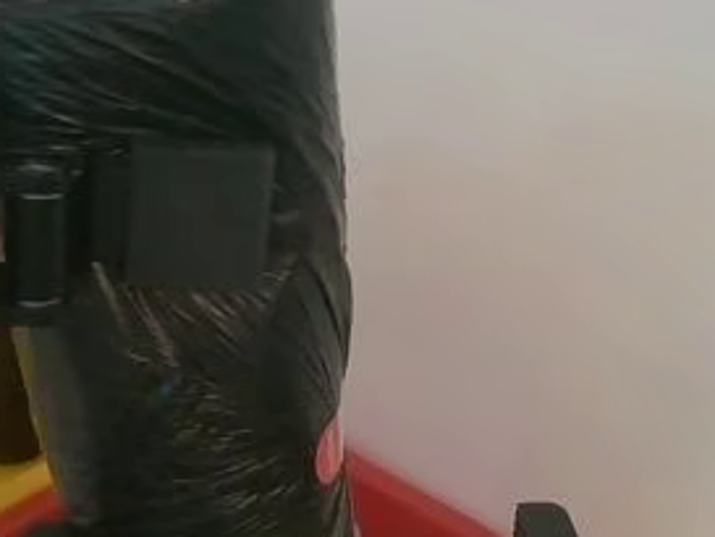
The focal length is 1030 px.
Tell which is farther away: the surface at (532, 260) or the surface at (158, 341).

the surface at (532, 260)

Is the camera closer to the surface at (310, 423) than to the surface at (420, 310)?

yes

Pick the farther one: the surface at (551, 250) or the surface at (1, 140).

the surface at (551, 250)

